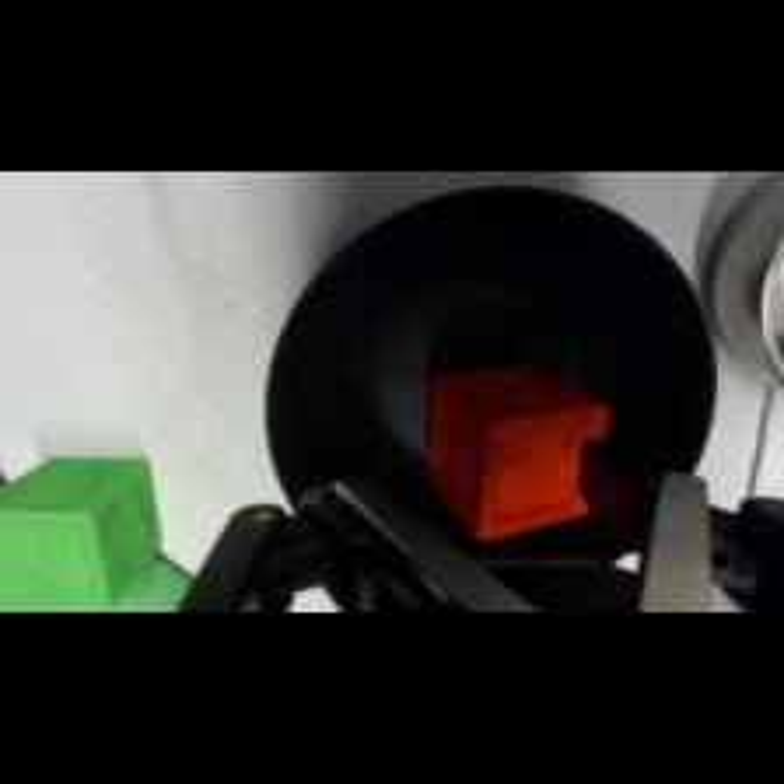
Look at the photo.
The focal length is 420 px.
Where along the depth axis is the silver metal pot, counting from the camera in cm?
18.7 centimetres
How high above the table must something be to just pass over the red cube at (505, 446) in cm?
7.4 centimetres
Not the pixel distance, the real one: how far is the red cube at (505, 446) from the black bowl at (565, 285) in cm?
9.2 centimetres
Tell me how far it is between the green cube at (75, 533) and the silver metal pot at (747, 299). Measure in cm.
32.1 centimetres
